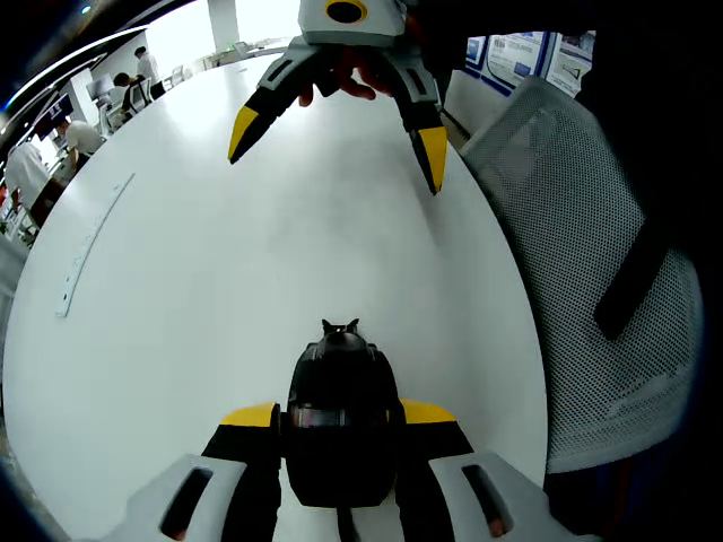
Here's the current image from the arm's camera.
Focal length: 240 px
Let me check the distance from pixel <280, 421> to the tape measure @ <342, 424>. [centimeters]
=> roughly 3.9 cm
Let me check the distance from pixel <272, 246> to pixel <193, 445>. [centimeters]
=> roughly 18.5 cm
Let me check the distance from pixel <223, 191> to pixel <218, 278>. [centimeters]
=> roughly 12.6 cm
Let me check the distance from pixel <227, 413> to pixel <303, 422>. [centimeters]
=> roughly 11.0 cm
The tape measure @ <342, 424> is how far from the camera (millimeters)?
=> roughly 69 mm
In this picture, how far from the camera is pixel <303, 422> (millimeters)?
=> roughly 72 mm
